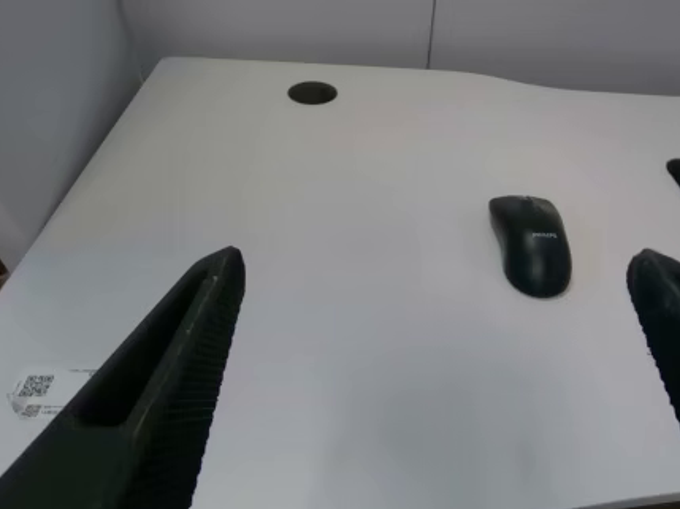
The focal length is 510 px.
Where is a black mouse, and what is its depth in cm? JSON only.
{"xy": [527, 222], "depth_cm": 42.4}
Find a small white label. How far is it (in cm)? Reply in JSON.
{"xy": [45, 389], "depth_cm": 32.2}
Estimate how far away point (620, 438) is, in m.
0.329
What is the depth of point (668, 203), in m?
0.513
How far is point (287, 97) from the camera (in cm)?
60.8
